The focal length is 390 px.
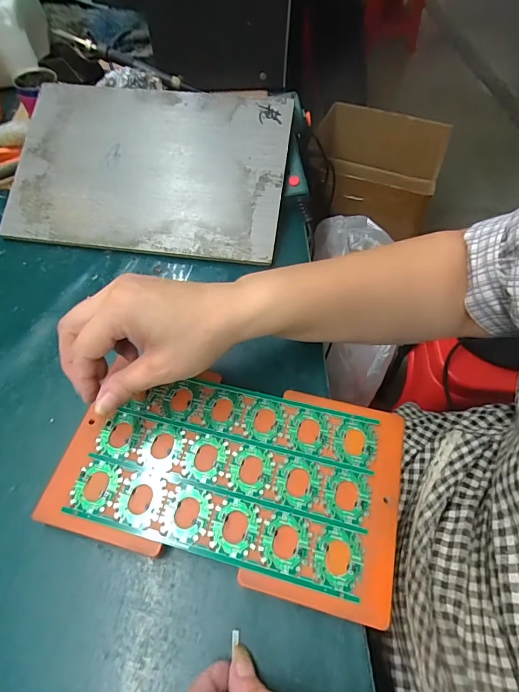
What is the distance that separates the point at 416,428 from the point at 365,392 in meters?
0.32

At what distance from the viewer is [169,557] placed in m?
0.26

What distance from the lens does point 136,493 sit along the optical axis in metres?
0.27

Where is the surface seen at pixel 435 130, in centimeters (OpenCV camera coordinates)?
(57.7, -70.8, 130.6)

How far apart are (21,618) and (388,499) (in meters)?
0.25

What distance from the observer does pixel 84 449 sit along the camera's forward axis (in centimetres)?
29.0

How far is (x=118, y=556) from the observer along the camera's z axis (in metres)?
0.27

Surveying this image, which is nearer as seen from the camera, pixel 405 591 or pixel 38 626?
pixel 38 626

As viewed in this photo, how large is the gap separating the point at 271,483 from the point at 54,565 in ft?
0.52

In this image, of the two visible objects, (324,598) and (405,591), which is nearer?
(324,598)

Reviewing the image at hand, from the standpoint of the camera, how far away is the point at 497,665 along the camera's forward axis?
0.24 meters

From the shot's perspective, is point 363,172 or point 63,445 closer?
point 63,445

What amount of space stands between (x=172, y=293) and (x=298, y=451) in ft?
0.47

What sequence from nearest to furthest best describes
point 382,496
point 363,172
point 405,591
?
1. point 382,496
2. point 405,591
3. point 363,172

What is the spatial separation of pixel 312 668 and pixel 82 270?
39.1 cm

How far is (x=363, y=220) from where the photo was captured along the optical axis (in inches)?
29.88

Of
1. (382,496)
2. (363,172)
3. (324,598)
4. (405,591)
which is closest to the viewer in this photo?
(324,598)

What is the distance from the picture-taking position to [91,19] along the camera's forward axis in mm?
643

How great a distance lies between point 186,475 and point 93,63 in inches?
23.53

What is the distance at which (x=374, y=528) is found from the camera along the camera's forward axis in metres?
0.26

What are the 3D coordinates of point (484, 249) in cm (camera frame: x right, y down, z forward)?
(17.1, -7.3, 30.0)

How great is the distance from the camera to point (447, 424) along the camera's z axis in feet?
1.40

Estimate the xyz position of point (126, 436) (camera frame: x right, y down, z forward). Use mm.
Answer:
(-101, 69, 293)
